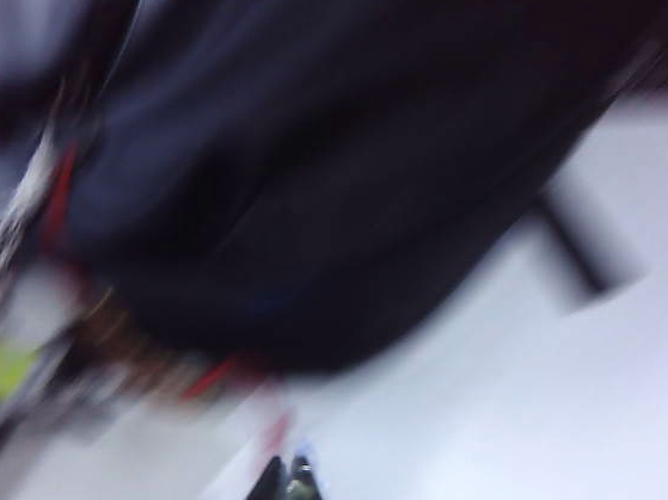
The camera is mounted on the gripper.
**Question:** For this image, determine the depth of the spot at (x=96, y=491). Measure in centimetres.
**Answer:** ~23 cm

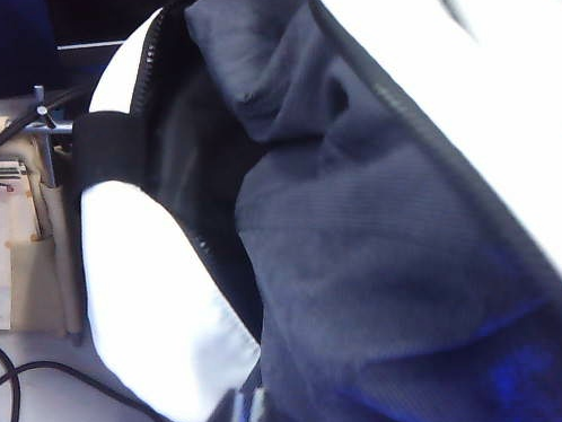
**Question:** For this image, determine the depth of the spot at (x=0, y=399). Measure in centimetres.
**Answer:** ~34 cm

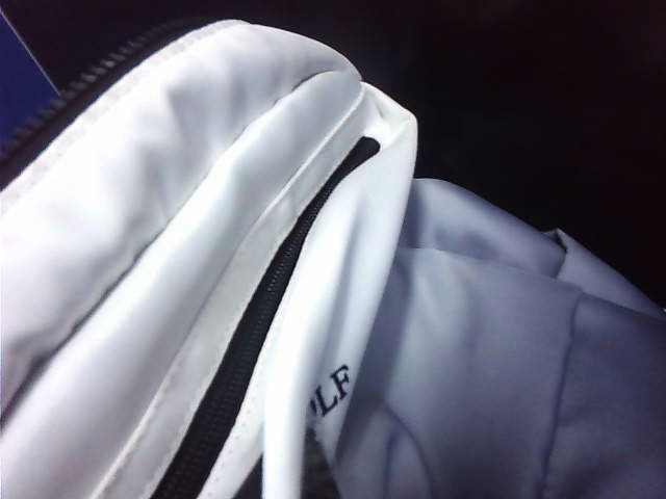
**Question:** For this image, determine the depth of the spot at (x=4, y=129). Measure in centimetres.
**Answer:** ~57 cm

